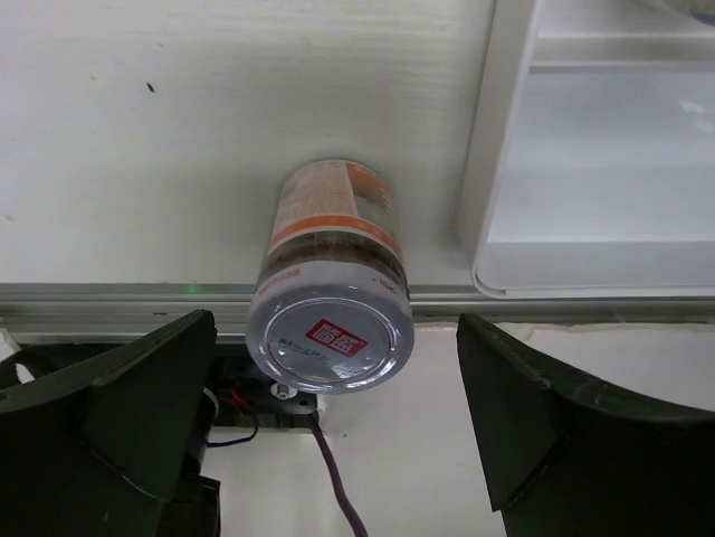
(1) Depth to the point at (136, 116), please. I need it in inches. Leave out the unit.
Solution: 7.9
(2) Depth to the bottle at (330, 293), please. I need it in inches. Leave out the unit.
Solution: 5.6
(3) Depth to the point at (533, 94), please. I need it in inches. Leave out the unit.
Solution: 7.4
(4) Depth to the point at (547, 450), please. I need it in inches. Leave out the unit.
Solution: 3.2
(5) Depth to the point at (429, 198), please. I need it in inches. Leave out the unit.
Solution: 9.0
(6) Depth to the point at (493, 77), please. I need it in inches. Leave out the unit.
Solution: 6.9
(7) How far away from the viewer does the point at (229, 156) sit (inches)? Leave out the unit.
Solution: 8.4
